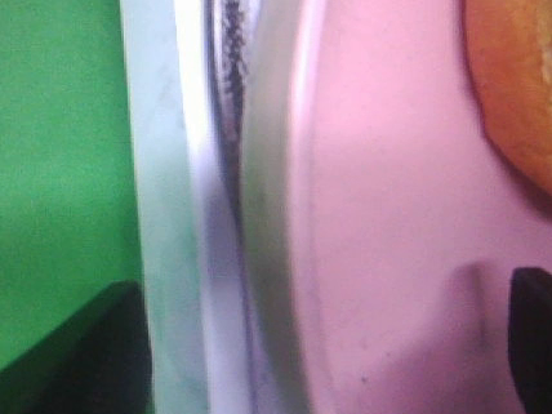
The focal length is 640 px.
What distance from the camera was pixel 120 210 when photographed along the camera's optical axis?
147 mm

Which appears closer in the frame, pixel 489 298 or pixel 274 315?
pixel 274 315

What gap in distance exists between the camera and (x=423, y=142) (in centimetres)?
13.0

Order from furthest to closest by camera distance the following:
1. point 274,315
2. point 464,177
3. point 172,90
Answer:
1. point 464,177
2. point 172,90
3. point 274,315

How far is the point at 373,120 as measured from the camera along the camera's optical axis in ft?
0.40

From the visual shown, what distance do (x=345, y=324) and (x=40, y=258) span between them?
6.4cm

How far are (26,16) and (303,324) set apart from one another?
9.2 cm

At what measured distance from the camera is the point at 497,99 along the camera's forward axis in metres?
0.13

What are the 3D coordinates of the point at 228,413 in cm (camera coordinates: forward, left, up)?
(11.8, 0.8, -3.6)

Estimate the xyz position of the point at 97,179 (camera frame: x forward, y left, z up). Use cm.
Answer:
(14.4, 3.9, 0.6)

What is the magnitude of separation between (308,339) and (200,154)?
0.04 m

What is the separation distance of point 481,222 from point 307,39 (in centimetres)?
8.0

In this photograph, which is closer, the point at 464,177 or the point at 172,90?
the point at 172,90

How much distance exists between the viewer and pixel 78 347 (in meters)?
0.10

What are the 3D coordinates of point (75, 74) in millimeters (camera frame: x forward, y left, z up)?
(139, 43, 28)

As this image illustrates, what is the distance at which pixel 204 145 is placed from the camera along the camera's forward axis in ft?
0.36

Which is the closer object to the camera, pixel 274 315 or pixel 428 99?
pixel 274 315

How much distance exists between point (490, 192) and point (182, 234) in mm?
69

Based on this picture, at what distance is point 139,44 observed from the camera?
0.12 m

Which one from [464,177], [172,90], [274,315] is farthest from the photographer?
[464,177]

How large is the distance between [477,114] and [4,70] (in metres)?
0.10

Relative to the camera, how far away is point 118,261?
0.483 feet

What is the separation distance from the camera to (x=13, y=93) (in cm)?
13.3
